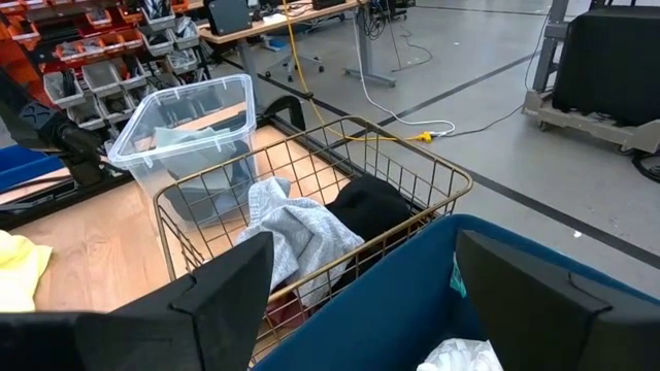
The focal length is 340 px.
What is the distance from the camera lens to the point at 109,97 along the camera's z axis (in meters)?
2.234

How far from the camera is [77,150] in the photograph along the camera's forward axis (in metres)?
0.580

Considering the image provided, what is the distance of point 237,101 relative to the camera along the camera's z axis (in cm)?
64.4

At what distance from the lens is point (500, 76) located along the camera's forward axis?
285.8 cm

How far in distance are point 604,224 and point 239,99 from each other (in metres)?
1.636

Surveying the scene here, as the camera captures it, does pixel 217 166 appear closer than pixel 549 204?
Yes

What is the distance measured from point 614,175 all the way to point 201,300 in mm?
2199

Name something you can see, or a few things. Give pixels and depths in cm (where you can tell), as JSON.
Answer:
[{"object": "white cloth", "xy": [464, 355], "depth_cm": 26.5}, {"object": "clear tub", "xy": [187, 103]}]

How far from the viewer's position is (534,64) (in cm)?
298.8

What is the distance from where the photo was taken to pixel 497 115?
232.9cm

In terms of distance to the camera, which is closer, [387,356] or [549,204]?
[387,356]

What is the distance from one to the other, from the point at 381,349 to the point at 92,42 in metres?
2.786

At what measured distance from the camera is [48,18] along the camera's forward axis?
2.045 m

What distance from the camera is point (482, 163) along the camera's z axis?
1910mm

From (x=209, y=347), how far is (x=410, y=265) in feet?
0.715

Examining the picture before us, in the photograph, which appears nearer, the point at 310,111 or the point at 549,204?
the point at 549,204

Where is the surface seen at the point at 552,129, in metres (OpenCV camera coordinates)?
(1.404, -0.373, 2.100)

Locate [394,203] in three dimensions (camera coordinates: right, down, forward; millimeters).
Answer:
(70, 17, 368)
